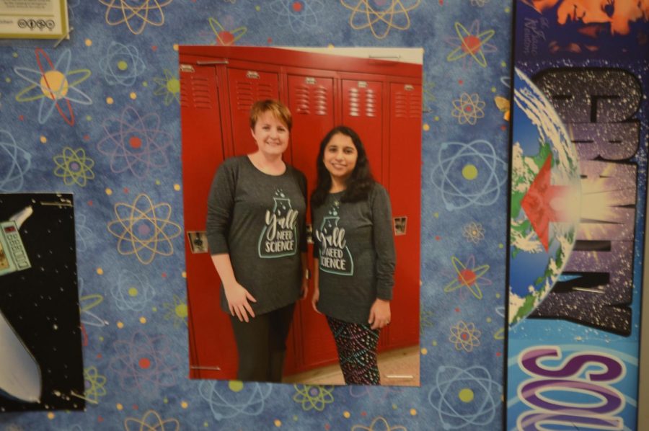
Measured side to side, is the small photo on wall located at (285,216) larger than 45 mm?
yes
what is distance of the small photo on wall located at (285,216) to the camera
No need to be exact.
229 mm
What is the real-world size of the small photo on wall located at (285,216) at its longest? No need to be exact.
152 mm
